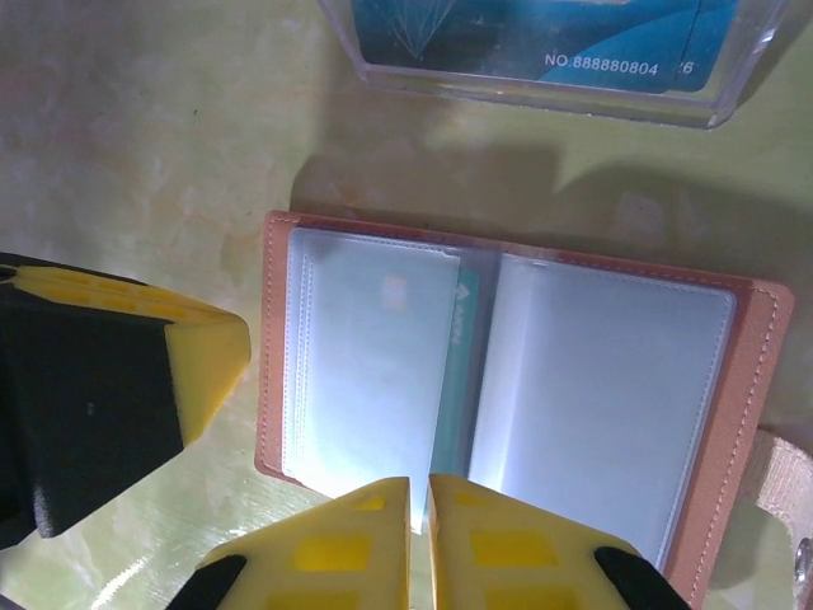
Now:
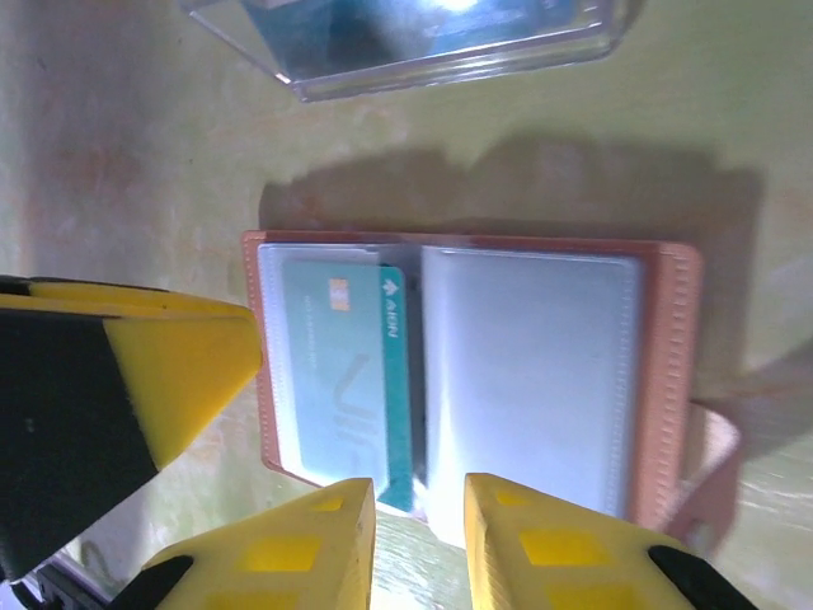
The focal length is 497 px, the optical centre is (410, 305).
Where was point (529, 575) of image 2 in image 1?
on the gripper
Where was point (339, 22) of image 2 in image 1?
[458, 21]
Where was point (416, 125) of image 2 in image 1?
[496, 141]
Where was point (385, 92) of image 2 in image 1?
[468, 99]
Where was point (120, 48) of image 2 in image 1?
out of view
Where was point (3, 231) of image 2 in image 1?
out of view
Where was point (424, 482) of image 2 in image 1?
hidden
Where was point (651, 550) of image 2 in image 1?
on the gripper
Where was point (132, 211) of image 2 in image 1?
[95, 151]
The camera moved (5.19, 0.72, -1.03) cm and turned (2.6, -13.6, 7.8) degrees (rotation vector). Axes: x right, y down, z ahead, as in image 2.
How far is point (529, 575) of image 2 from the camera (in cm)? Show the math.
In image 1: it moves with the camera, so can't triangulate
Depth ≈ 5.8 cm
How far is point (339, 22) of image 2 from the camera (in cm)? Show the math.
In image 1: (458, 21)
Lens distortion: small
Corrected for the turn = (458, 21) rotated by (-2.6, 13.6, -7.8) degrees = (540, 27)
Disparity in x = 540 - 339 = 201 px
Pixels from centre = 540 - 410 = 130 px
Depth = (focal length · move right - pixels from centre · move ahead) / disparity = (497 · 5.19 - 130 · (-1.03)) / 201 = (2579.43 - (-133.9)) / 201 = 2713.33 / 201 = 13.5 cm
